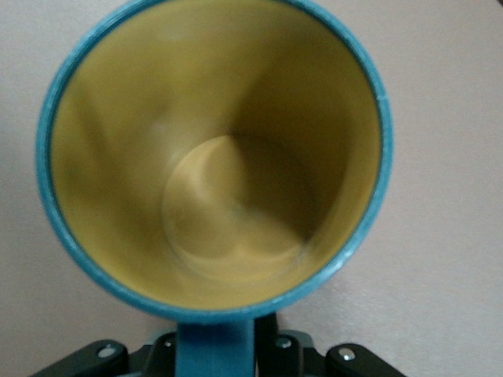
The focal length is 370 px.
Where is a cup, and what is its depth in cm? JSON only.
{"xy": [214, 137], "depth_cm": 17.2}
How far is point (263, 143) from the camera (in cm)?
17.3
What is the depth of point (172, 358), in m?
0.11
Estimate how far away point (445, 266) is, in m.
0.18
